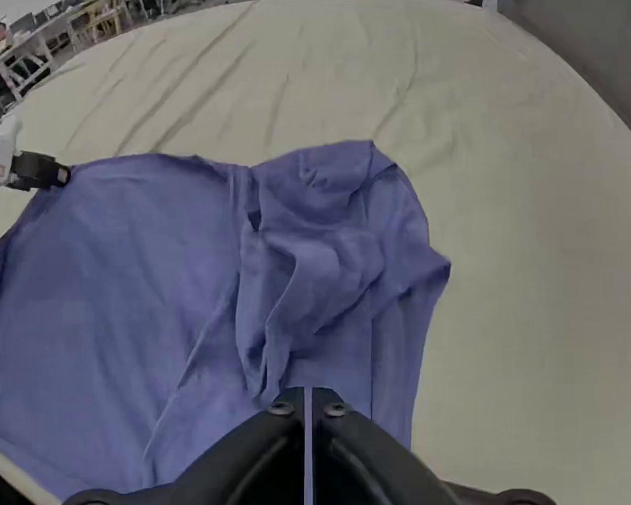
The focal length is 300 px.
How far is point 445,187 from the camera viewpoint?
28.9 cm

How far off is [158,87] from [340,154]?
0.438m

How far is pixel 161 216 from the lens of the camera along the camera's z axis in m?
0.292

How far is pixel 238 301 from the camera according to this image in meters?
0.223

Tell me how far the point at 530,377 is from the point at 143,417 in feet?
0.985

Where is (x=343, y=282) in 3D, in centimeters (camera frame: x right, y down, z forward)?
(2.0, 2.1, 22.0)

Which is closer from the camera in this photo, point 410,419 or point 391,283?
point 410,419

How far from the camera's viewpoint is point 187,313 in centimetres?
23.2

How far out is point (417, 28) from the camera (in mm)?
576

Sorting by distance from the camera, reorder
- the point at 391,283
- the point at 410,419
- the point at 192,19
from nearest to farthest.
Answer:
the point at 410,419 → the point at 391,283 → the point at 192,19

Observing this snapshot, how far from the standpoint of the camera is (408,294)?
0.227 meters

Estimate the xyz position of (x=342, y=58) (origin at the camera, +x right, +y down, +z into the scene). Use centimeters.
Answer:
(5.0, -34.5, 47.1)

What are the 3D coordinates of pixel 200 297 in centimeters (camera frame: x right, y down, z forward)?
(-9.5, 3.7, 23.8)

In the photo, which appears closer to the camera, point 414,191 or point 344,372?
point 344,372

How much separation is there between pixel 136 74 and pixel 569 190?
2.789 ft

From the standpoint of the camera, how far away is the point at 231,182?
298mm

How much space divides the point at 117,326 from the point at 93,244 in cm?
11.7

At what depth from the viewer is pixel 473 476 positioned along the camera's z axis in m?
0.152

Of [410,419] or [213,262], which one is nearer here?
[410,419]

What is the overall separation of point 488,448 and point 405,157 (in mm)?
286

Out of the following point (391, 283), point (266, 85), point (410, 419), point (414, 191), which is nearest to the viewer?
point (410, 419)

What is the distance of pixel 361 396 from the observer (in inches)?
7.25

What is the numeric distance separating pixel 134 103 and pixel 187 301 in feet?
1.503
